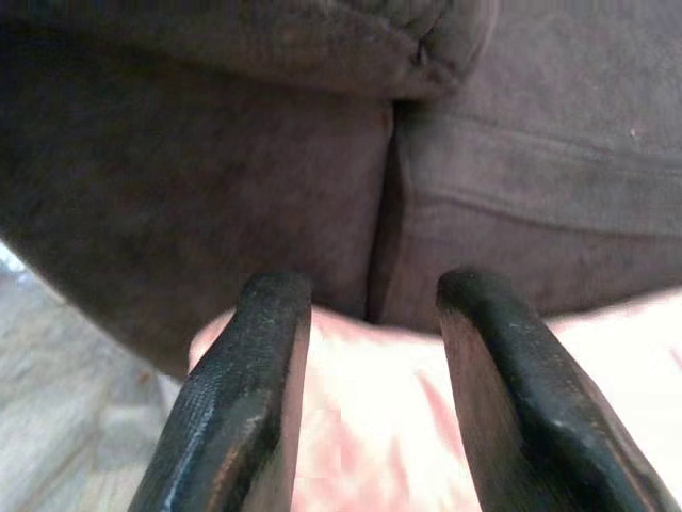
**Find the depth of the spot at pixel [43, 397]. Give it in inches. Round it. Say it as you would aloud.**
Twenty-two inches

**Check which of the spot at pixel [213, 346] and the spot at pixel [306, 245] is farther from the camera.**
The spot at pixel [306, 245]

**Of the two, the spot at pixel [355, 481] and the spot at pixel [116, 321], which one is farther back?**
The spot at pixel [116, 321]

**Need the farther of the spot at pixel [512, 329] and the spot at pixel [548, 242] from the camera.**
The spot at pixel [548, 242]

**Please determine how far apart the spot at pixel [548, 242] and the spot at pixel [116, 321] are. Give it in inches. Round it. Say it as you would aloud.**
Twelve inches

